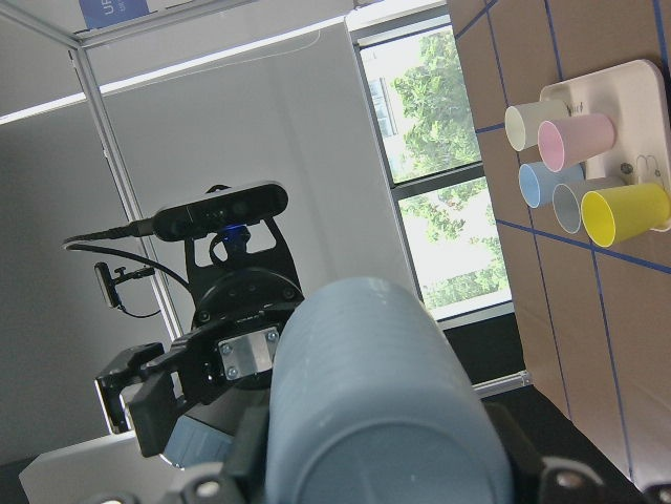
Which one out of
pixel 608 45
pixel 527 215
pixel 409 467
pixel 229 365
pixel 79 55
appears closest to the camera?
pixel 409 467

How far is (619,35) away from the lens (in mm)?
620

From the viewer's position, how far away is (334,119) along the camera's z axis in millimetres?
2377

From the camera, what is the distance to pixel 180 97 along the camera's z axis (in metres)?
2.302

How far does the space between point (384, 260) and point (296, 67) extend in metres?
1.052

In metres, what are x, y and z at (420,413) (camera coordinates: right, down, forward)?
(0.017, 0.035, 0.104)

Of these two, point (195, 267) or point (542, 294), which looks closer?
point (195, 267)

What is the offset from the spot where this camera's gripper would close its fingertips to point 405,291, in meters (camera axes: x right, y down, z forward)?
(0.010, -0.046, 0.003)

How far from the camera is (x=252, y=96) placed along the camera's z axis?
91.46 inches

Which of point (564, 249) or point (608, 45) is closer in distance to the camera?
point (608, 45)

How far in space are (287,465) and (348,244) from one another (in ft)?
7.901

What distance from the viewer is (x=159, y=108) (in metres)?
2.306

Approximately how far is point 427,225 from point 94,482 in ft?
7.122

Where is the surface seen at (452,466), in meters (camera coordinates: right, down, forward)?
(0.024, 0.047, 0.105)

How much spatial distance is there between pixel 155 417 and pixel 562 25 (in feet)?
2.612

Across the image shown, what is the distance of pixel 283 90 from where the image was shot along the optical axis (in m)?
2.329

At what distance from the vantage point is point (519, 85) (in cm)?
94.1

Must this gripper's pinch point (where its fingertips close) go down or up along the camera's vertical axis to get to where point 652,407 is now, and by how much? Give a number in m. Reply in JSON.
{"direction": "down", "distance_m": 0.204}

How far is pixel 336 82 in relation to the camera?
234.1 centimetres

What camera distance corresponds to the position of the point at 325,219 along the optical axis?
2.477 m

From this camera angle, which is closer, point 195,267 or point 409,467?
point 409,467

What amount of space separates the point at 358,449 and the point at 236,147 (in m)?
2.385

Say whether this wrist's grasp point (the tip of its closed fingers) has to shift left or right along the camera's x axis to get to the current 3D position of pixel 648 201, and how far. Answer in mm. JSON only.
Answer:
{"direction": "right", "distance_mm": 374}

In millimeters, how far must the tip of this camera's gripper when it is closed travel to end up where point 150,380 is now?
106

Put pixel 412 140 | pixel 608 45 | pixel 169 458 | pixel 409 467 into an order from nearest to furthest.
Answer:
pixel 409 467 < pixel 169 458 < pixel 608 45 < pixel 412 140

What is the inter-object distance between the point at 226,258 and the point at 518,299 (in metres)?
1.148

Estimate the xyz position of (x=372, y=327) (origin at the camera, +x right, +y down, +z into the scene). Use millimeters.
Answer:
(8, 21, 133)
